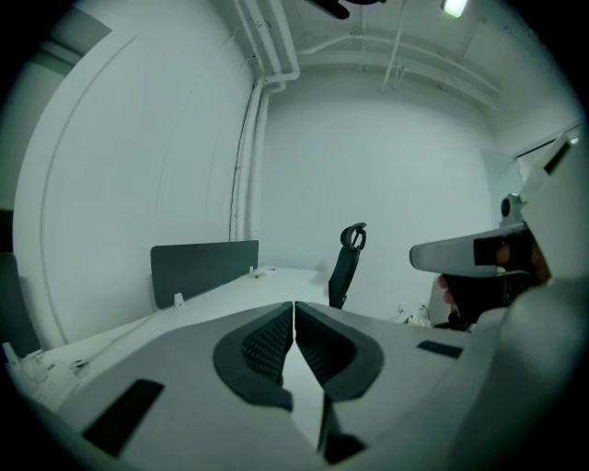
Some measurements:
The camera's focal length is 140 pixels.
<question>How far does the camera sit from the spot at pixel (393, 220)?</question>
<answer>1144 millimetres from the camera.</answer>
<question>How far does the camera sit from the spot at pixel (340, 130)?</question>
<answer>1209 millimetres from the camera.</answer>
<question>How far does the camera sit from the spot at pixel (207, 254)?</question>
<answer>613 millimetres from the camera.</answer>
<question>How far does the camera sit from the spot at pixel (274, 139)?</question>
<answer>1305 millimetres from the camera.</answer>
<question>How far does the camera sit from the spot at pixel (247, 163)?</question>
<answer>993 millimetres from the camera.</answer>
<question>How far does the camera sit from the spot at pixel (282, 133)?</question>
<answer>1297 millimetres from the camera.</answer>
